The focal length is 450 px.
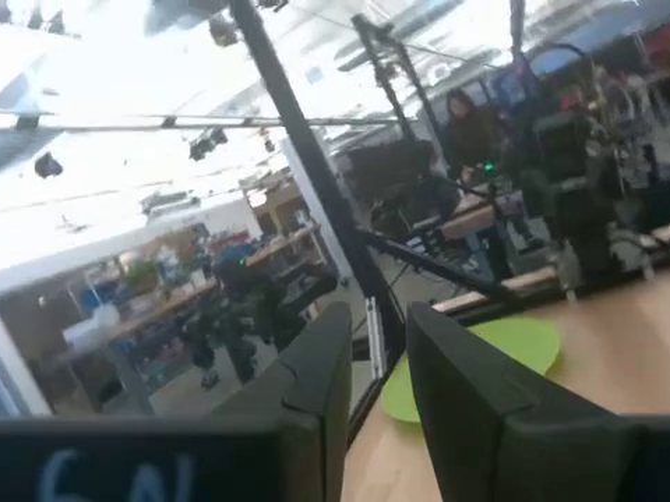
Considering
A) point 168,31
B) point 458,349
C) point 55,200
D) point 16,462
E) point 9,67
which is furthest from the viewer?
point 55,200

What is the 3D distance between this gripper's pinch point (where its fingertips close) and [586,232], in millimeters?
681

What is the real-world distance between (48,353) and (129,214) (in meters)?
1.404

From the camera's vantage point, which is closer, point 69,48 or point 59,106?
point 69,48

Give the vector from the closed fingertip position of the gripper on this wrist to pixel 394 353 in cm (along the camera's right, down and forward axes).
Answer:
(9.4, 16.4, 70.0)

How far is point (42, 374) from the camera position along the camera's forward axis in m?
3.884

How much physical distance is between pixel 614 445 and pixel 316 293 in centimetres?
95.0

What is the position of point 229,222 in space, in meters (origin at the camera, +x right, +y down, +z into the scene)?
(-1.065, -0.289, 4.628)

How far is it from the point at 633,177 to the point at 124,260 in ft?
14.331

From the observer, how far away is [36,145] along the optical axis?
156.30 inches

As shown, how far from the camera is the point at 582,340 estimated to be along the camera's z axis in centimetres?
55.7

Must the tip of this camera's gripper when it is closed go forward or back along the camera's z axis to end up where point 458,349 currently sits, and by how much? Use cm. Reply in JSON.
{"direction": "back", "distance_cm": 2.9}

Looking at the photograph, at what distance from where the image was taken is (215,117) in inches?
180.52

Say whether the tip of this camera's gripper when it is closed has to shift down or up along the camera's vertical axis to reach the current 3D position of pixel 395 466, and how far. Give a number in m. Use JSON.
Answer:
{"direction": "down", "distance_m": 0.214}

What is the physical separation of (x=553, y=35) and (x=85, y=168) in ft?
13.894

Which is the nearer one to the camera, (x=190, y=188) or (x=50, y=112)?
(x=50, y=112)

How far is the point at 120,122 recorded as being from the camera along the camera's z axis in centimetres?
412.3

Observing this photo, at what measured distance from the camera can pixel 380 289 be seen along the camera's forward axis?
32.74 inches

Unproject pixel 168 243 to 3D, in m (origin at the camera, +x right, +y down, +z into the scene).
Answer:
(-1.603, -0.073, 4.396)

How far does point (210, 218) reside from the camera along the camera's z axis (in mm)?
4576

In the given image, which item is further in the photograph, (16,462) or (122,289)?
(122,289)

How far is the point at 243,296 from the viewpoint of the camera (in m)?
0.932

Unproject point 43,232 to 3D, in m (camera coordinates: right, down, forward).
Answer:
(-2.581, -0.166, 4.048)

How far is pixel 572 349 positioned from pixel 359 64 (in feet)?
11.834

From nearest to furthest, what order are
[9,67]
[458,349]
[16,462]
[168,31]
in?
[16,462]
[458,349]
[9,67]
[168,31]

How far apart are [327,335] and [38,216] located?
4.755 m

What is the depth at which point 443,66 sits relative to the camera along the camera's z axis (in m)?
3.432
